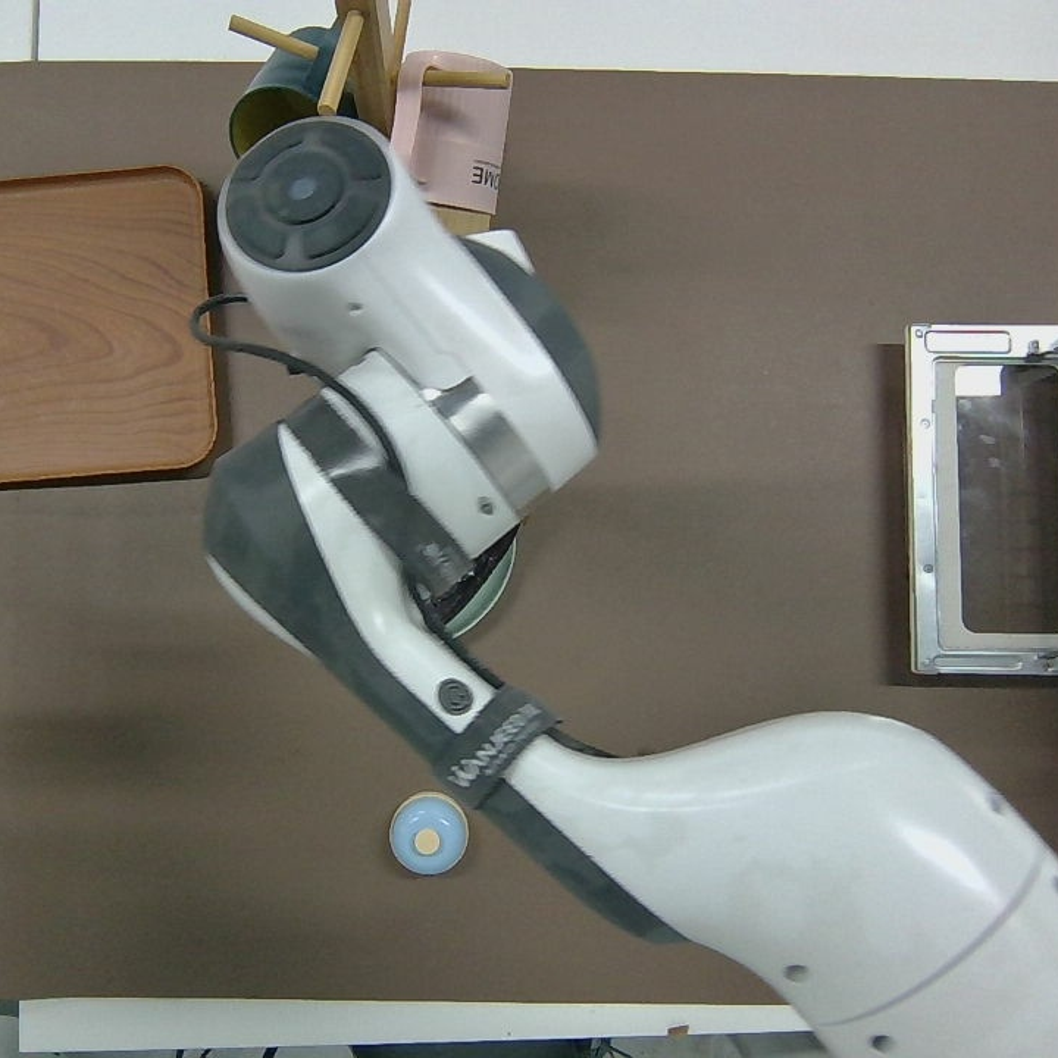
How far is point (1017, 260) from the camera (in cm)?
87.8
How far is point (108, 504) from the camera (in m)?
0.851
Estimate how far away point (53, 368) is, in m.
0.853
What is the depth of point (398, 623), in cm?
38.1
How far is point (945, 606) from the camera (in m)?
0.814
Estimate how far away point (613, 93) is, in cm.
88.3
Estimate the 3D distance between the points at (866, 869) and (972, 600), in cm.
58.0
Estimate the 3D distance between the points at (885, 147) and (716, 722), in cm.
52.6
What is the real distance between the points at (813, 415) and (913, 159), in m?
0.246
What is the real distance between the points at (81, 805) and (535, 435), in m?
0.617
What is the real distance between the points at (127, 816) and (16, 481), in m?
0.296
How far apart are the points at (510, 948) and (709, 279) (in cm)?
59.1
